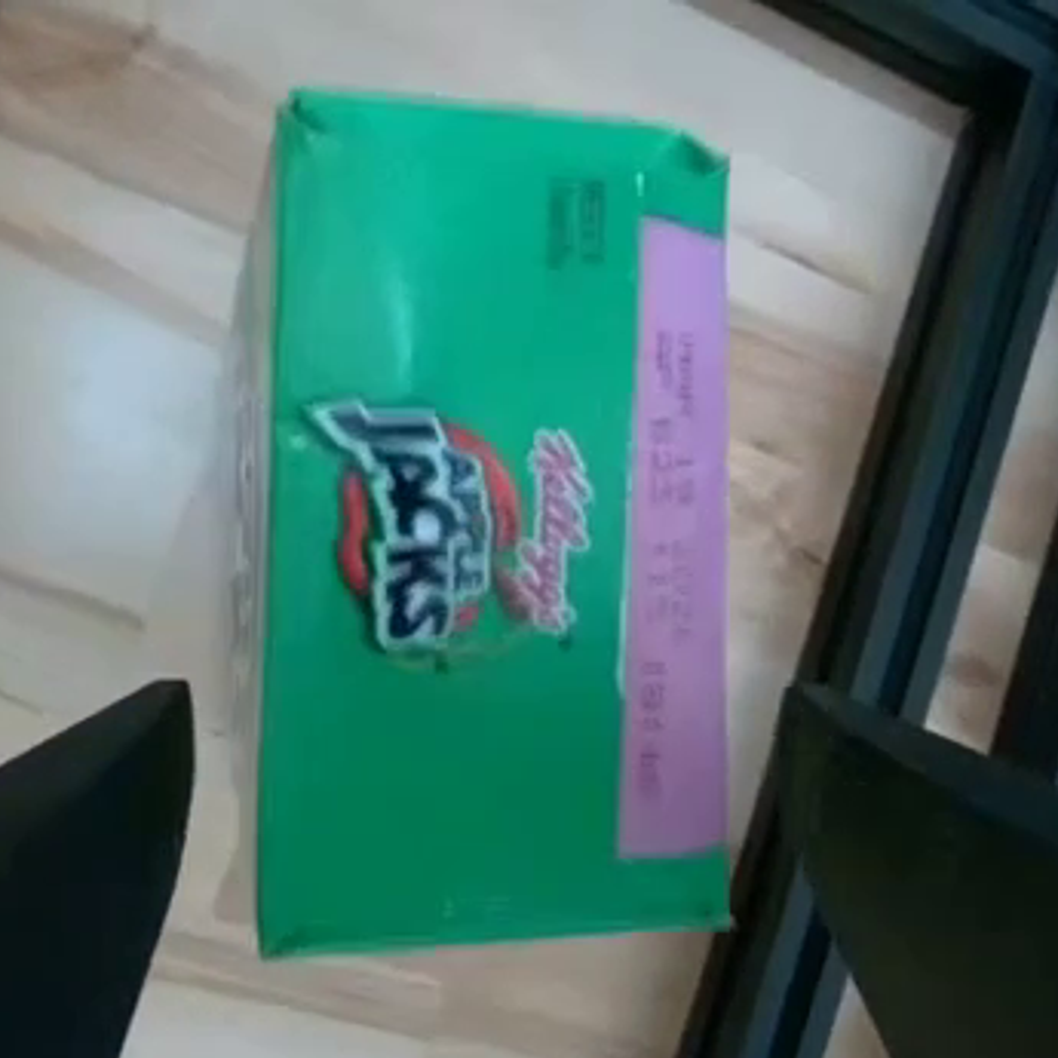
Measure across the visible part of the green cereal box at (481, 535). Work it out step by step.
Actual span ≈ 6.8 cm
Opposite edges: (480, 108), (483, 939)
Span in the image = √((483 − 480)² + (939 − 108)²) = 831 px
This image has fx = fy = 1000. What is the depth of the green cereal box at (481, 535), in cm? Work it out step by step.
Distance = focal length × actual span ÷ span in the image = 1000 × 6.8 ÷ 831 = 8.2 cm
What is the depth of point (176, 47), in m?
0.199
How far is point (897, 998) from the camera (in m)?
0.085
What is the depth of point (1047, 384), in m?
0.230
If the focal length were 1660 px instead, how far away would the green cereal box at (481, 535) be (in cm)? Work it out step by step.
Distance = focal length × actual span ÷ span in the image = 1660 × 6.8 ÷ 831 = 13.6 cm
